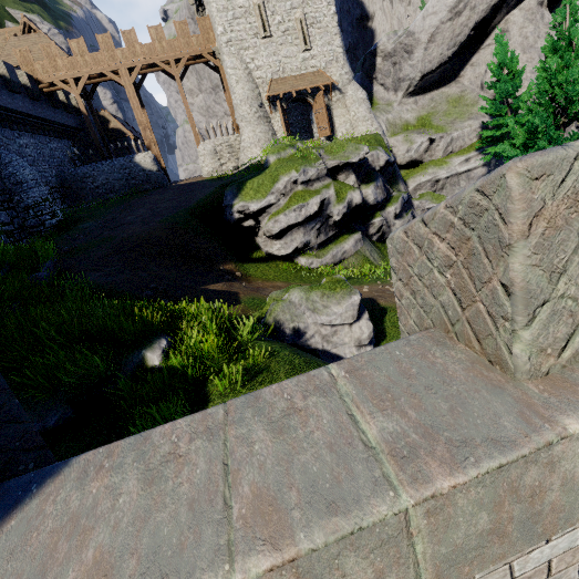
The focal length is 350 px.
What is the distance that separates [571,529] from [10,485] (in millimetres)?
2623

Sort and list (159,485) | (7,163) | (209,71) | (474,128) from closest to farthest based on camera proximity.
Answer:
(159,485) → (7,163) → (474,128) → (209,71)

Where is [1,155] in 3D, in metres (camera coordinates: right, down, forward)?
(-17.46, -8.25, 22.49)

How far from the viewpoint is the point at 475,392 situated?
1590 millimetres

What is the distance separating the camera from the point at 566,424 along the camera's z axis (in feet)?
4.34

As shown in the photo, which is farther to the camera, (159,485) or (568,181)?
(159,485)

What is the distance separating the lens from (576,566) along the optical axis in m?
1.61

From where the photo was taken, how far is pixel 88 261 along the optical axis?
15431 mm

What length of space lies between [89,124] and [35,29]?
62.4ft

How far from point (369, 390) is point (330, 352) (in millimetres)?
9308

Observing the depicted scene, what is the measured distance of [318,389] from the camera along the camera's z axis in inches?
75.3

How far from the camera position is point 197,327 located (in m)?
8.74

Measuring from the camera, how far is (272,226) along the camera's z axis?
1787 cm

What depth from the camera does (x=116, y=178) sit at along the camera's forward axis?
1211 inches

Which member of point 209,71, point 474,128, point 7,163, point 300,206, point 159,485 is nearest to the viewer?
point 159,485

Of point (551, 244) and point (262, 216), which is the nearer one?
point (551, 244)

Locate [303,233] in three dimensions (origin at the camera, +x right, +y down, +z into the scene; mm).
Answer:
(829, -3027, 18614)

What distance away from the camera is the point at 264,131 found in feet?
95.6

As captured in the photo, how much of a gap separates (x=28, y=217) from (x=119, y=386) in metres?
21.5

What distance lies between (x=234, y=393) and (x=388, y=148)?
90.5ft

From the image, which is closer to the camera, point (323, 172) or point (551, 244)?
point (551, 244)

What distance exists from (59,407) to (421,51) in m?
38.6

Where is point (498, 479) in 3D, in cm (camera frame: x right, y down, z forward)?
(77, 69, 128)
